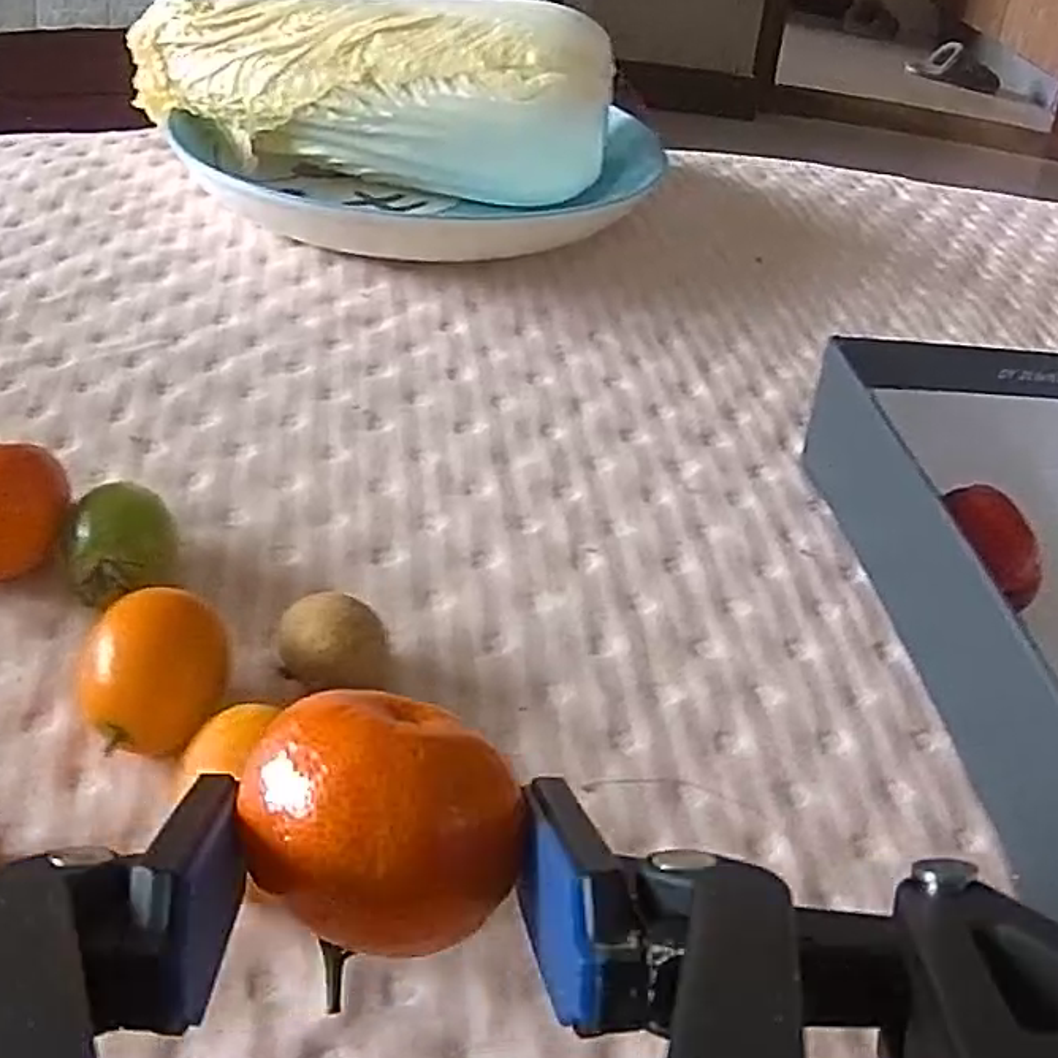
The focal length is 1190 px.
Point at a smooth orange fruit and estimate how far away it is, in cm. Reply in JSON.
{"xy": [149, 669], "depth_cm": 22.6}
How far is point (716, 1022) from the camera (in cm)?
7.4
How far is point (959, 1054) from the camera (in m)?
0.067
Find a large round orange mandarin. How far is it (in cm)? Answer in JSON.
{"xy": [380, 821], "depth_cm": 13.0}
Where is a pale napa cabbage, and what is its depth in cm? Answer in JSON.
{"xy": [387, 84], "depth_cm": 42.2}
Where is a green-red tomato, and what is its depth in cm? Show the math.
Location: (122, 540)
Edges: (64, 558), (174, 524)
Size in the image = √((174 − 64)² + (558 − 524)²) = 115 px
Actual size ≈ 2.7 cm
Distance = focal length × actual size ÷ size in the image = 1190 × 2.7 ÷ 115 = 27.9 cm
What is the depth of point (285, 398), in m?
0.347
